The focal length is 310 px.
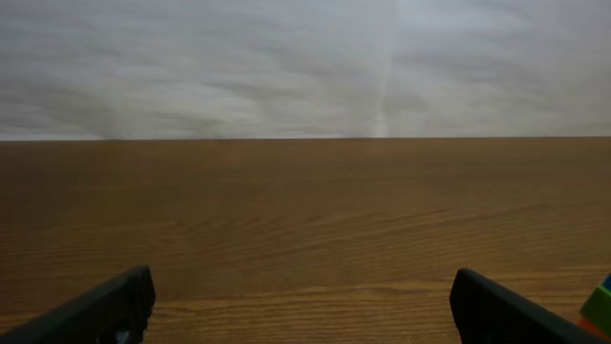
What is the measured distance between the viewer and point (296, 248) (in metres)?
0.368

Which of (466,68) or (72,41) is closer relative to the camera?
(72,41)

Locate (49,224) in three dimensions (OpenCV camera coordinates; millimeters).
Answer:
(-314, 64, 386)

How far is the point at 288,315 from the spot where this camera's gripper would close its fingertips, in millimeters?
217

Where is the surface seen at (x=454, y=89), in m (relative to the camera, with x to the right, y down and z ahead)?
(0.327, -0.175, 0.645)

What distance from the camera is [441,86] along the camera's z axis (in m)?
0.637

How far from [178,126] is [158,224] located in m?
0.278

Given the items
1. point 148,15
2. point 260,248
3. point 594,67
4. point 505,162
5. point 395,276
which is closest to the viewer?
point 395,276

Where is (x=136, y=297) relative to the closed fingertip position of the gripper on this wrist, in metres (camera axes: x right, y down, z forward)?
(-0.048, 0.001, -0.005)

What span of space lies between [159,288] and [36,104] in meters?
0.489

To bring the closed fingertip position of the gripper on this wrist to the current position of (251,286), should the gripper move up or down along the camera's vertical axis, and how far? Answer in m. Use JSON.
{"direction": "down", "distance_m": 0.081}

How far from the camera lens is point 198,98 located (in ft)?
1.953

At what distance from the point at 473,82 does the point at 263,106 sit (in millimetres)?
438

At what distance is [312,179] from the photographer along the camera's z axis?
0.512m

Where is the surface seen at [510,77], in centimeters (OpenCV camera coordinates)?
(44.5, -20.0, 64.5)

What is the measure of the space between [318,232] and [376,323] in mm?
134

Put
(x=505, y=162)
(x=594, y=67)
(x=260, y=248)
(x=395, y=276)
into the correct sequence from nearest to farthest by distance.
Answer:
(x=395, y=276) < (x=260, y=248) < (x=505, y=162) < (x=594, y=67)

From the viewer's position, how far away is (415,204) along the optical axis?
1.514 ft

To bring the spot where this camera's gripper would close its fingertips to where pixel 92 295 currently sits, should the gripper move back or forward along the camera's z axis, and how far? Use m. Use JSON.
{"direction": "back", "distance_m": 0.020}

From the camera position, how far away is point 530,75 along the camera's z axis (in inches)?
25.48

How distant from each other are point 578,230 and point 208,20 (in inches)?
25.44

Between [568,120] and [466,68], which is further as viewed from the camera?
[568,120]

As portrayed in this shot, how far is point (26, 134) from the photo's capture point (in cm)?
58.6

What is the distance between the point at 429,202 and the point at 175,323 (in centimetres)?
37.3

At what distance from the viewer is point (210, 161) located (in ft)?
1.813

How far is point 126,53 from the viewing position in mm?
542

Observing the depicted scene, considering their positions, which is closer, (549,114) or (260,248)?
(260,248)
